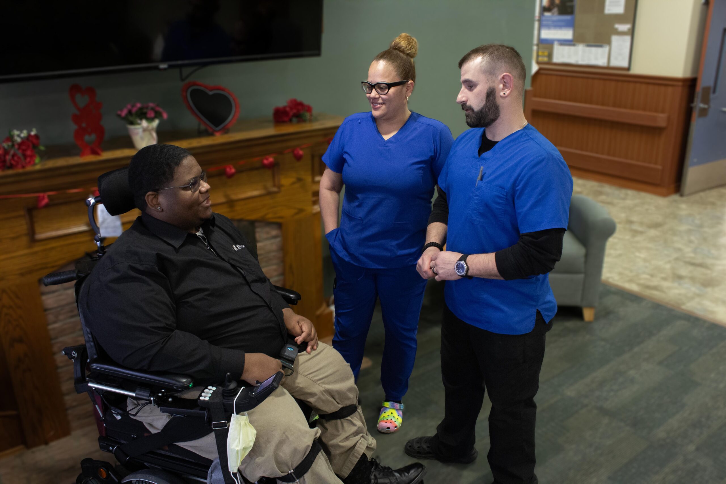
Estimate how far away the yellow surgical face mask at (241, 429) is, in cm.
152.7
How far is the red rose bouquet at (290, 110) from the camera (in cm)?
278.3
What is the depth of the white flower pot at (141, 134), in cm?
233.0
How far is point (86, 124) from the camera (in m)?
2.225
